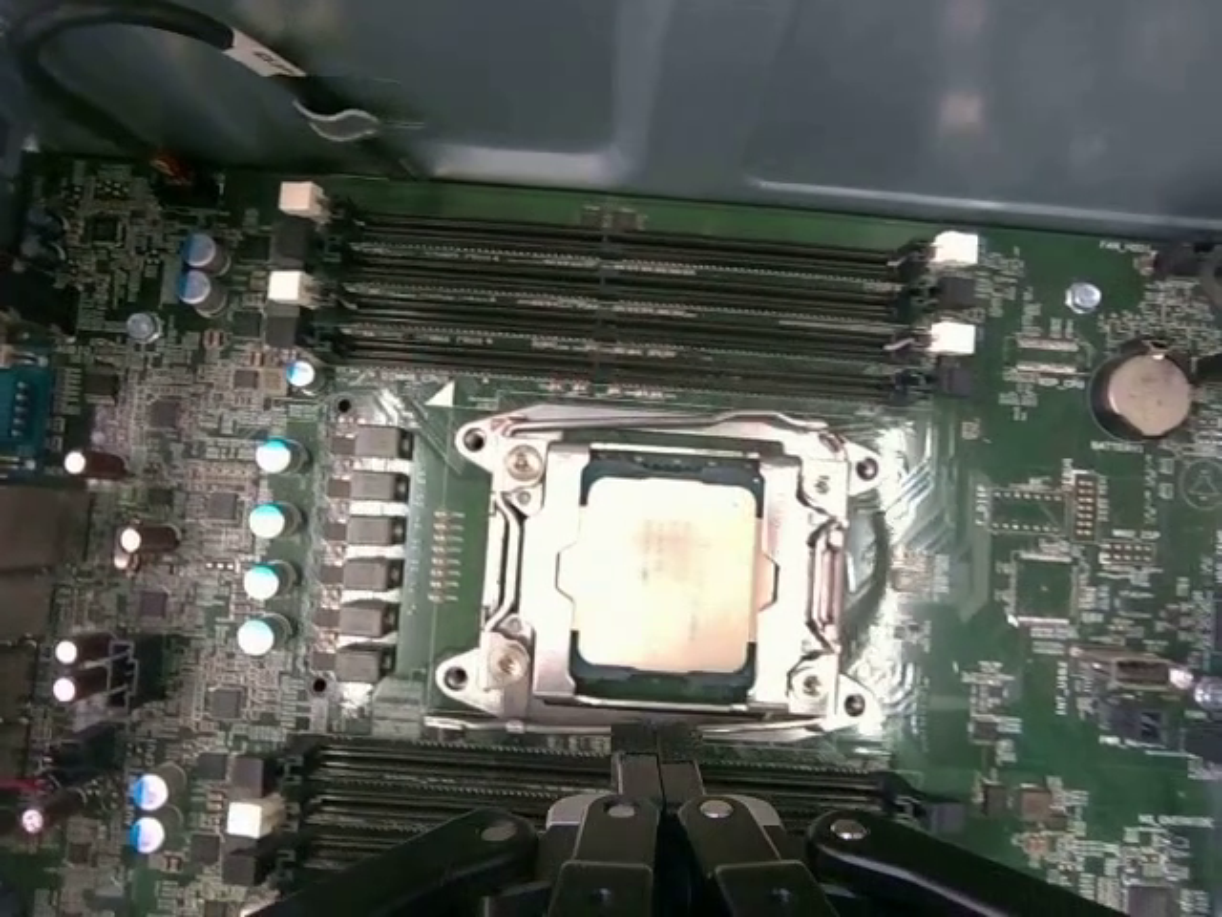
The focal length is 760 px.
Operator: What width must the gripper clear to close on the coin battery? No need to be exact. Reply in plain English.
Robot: The real width of the coin battery is roughly 24 millimetres.
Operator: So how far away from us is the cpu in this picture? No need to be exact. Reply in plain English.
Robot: The distance between the lens and the cpu is 175 millimetres.
